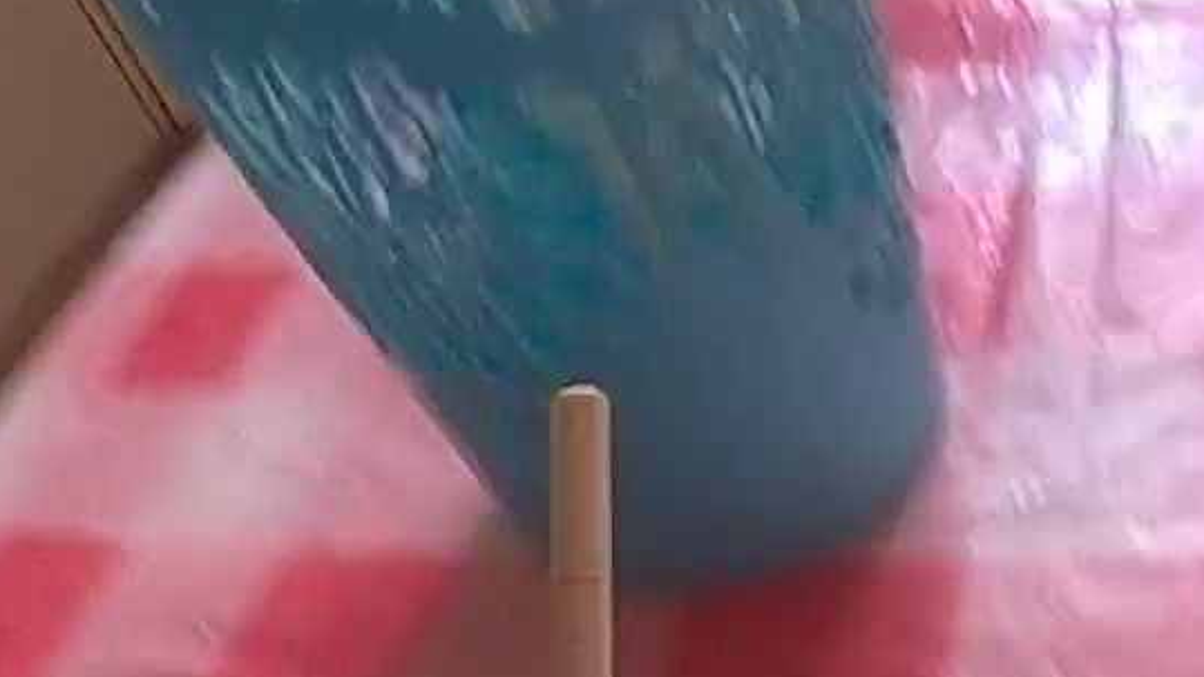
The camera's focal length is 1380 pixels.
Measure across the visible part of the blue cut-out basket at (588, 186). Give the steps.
Actual size ≈ 10.6 cm
Opposite edges: (224, 154), (875, 26)
Size in pixels = sqrt((875 - 224)^2 + (154 - 26)^2) = 663 px
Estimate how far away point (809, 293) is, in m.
0.224
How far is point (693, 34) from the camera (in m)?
0.185
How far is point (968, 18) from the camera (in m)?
0.375
